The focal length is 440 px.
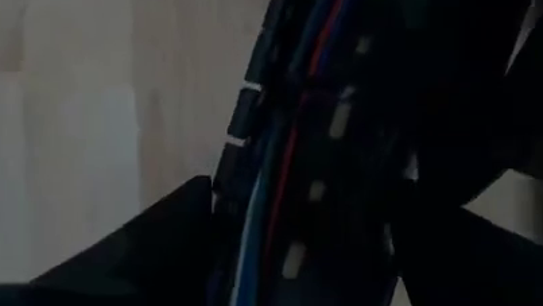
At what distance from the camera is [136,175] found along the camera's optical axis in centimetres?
16.1

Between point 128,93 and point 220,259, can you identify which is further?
point 128,93

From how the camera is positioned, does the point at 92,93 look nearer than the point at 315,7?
No

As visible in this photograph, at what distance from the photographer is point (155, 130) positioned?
0.16 metres

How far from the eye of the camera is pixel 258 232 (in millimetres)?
99

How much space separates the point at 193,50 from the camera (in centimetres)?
16.2

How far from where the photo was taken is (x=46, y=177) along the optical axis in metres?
0.16

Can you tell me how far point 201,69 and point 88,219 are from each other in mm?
69

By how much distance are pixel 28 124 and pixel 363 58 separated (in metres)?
0.13

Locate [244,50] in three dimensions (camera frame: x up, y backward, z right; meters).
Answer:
(0.038, -0.160, -0.010)

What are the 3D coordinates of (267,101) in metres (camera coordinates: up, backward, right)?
(0.012, -0.098, -0.001)

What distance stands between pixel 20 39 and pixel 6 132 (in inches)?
1.46

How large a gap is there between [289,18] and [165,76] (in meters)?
0.08

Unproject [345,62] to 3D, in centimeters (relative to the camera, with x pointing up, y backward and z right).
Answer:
(2.0, -9.7, 1.6)

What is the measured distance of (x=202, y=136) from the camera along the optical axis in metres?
0.16

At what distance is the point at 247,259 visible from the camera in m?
0.10

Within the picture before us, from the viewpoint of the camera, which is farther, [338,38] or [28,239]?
[28,239]

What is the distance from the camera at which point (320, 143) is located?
0.10 metres

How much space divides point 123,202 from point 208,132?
0.04 metres

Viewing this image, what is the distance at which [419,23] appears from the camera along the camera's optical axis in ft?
0.32

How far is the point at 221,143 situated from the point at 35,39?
8.6 centimetres
